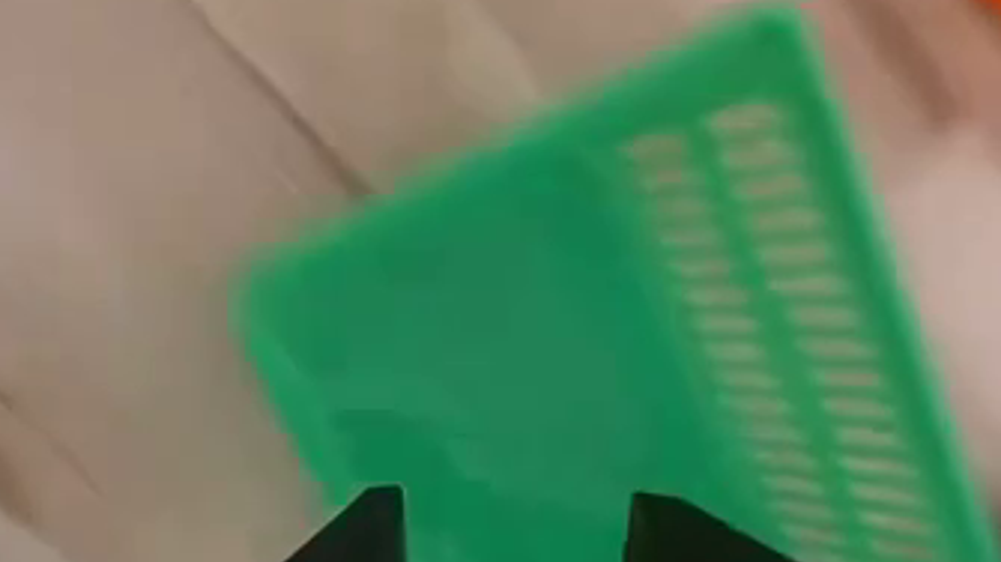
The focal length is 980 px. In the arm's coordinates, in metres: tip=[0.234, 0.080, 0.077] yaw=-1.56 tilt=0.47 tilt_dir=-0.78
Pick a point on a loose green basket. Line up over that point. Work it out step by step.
Loose green basket: pixel (652, 381)
Going straight down, the gripper lands at: (338, 433)
Error right in the picture ≈ 0.075 m
Error up in the picture ≈ 0.009 m
Picture right, in the arm's axes = (cos(yaw), sin(yaw)) = (cos(-1.56), sin(-1.56)) = (0.011, -1.000)
Picture up, in the arm's axes = (-sin(yaw), cos(yaw)) = (1.000, 0.011)
Move = error right × picture right + error up × picture up = 0.075 × (0.011, -1.000) + 0.009 × (1.000, 0.011) = (0.010, -0.075) m
Target = tip + move = (0.234, 0.080) + (0.010, -0.075) = (0.244, 0.005) m
Distance to move = √(0.010² + (-0.075)²) = 0.076 m
Lined up before moving (within 0.02 m)? 0.076 ≥ 0.02, so no
